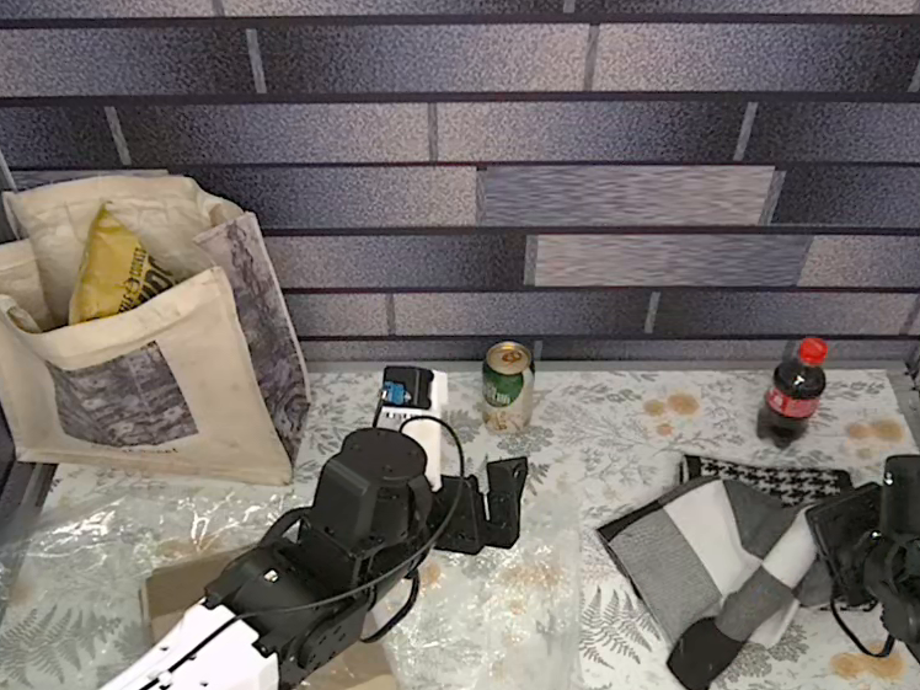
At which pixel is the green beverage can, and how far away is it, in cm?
(508, 368), 108.6 cm
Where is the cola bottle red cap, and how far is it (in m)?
(797, 390), 1.068 m
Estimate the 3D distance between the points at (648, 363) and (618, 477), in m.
0.23
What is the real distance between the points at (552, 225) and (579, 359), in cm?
23.5
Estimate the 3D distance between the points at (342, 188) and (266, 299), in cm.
16.1
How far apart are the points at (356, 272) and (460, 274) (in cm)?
13.6
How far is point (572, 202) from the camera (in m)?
1.08
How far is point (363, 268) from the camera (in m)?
1.16
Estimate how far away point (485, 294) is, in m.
1.19
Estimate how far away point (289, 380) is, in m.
1.14
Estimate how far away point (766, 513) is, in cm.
96.8
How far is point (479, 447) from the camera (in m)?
1.15
